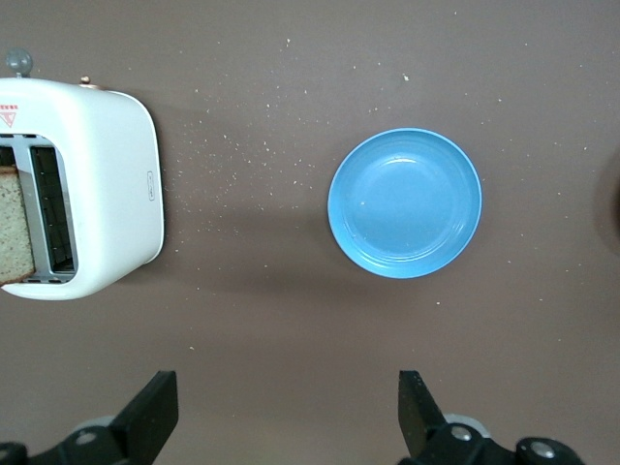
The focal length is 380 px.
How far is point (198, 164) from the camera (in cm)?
51.1
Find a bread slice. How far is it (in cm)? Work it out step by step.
Location: (15, 247)
Edge pixels: (17, 170), (17, 281)
Apparent span = 281 - 170 = 111 px
Real span ≈ 10.9 cm
Distance from the camera = focal length * real span / apparent span = 380 * 10.9 / 111 = 37.3 cm
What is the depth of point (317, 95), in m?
0.483
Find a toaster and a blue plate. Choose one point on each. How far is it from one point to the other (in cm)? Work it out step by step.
Toaster: at (80, 142), depth ≈ 35.3 cm
Blue plate: at (405, 201), depth ≈ 50.3 cm
Gap across the image ≈ 34.6 cm
Depth gap = 50.3 - 35.3 = 15.0 cm
Total distance = sqrt(gap across the image^2 + depth gap^2) = sqrt(34.6^2 + 15.0^2) = 37.7 cm
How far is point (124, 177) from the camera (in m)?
0.415
